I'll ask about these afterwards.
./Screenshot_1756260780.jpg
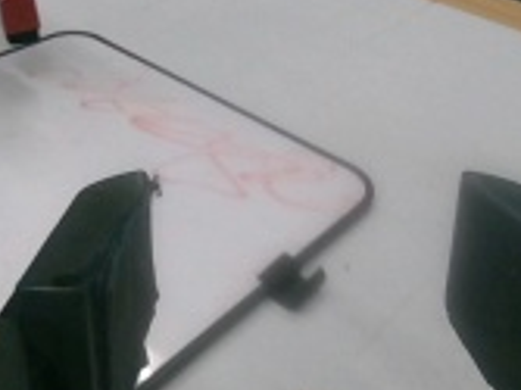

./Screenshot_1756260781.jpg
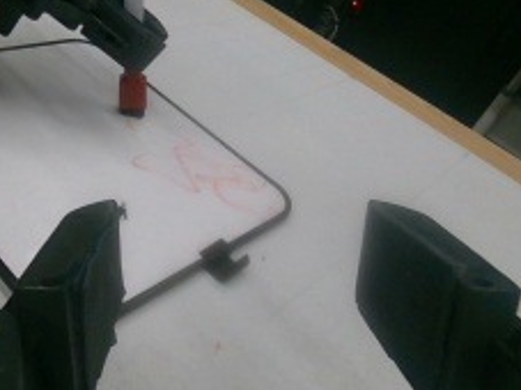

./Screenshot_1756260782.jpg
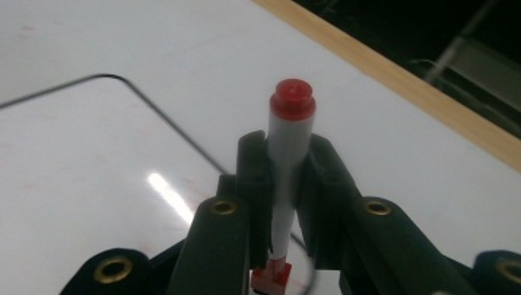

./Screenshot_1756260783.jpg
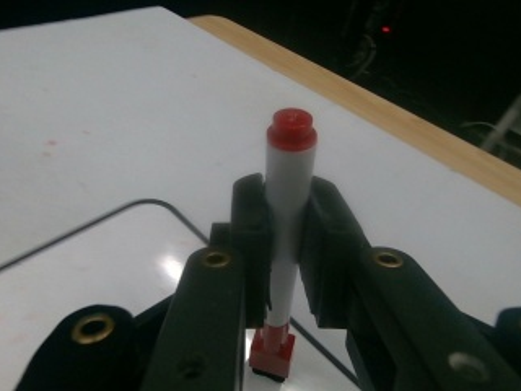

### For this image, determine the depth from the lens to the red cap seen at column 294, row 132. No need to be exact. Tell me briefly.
8 cm or so.

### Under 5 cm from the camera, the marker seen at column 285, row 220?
No.

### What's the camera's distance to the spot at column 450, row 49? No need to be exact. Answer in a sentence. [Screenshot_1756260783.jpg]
The camera is 151 cm from the spot at column 450, row 49.

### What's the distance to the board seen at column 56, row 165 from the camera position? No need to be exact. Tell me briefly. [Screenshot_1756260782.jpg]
Somewhere near 17 cm.

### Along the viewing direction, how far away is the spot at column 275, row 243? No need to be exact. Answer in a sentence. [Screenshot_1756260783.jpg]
It's roughly 10 cm from the lens.

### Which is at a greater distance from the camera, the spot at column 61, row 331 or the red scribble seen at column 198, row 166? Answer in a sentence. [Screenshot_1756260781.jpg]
It would be the red scribble seen at column 198, row 166.

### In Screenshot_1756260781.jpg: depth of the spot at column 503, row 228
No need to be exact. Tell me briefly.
Around 36 cm.

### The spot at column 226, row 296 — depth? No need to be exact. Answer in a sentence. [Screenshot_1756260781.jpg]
I'd estimate 22 cm.

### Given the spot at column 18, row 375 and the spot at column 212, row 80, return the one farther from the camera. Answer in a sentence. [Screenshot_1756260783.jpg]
The spot at column 212, row 80 is farther.

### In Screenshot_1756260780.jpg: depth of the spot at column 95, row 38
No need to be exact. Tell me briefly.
About 37 cm from the camera.

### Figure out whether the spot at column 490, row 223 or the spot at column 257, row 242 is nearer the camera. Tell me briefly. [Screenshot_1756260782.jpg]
Should be the spot at column 257, row 242.

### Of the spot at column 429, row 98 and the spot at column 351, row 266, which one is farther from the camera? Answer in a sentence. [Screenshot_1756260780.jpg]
The spot at column 429, row 98 is further.

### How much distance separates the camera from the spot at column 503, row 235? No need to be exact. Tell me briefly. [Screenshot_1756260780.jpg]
9 cm or so.

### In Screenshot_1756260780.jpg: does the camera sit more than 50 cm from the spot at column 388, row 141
No.

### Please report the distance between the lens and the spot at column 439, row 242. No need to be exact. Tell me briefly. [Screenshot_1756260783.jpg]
Roughly 23 cm.

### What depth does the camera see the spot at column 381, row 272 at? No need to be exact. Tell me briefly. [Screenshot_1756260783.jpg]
About 7 cm from the camera.

